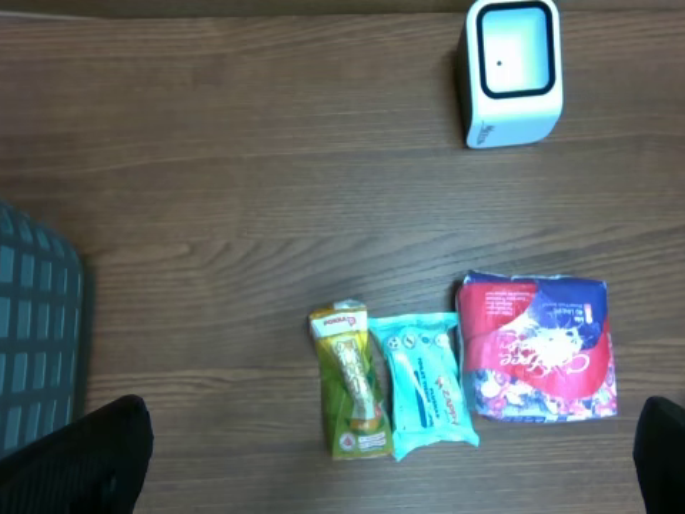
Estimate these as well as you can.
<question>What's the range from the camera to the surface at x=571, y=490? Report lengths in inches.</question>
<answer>16.3 inches.</answer>
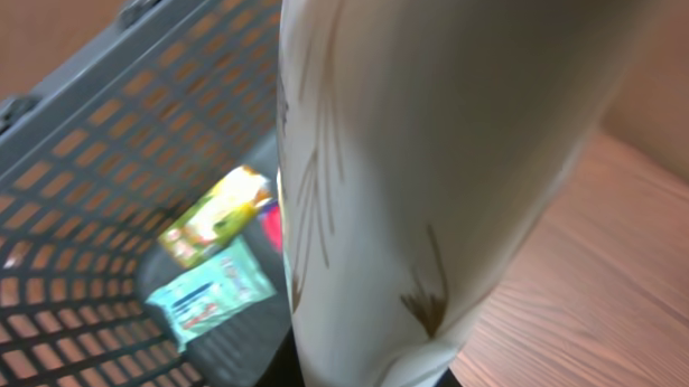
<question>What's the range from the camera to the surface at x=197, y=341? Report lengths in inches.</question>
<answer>17.4 inches.</answer>
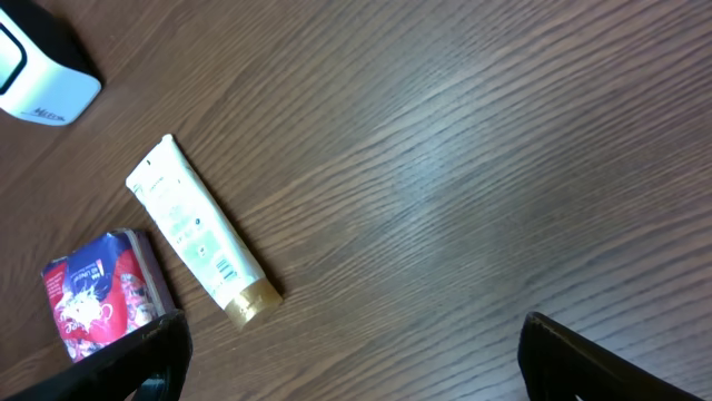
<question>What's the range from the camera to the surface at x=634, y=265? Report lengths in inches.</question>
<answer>10.1 inches.</answer>
